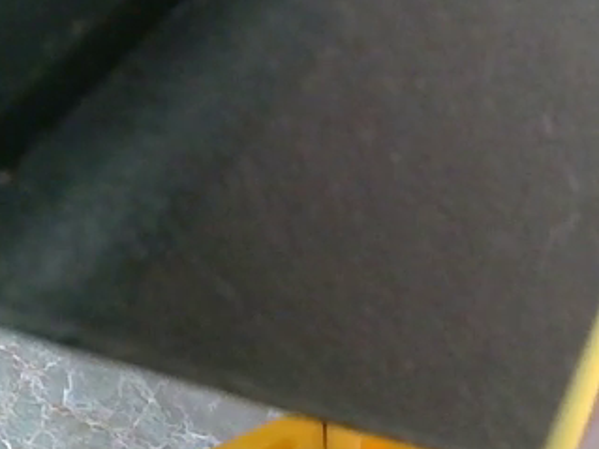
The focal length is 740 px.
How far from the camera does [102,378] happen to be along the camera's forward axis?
29.2 centimetres

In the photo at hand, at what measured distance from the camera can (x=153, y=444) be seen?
11.33 inches

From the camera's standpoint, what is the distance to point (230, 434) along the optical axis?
30.2 centimetres

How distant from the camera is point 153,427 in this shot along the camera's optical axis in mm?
291

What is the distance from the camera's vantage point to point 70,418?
0.280 metres

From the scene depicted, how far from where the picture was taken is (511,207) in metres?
0.051

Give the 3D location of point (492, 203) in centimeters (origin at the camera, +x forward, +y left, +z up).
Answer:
(5.0, -1.3, 0.1)

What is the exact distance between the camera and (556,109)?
0.053 m

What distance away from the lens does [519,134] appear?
0.168 feet

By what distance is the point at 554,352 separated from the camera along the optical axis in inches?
2.12
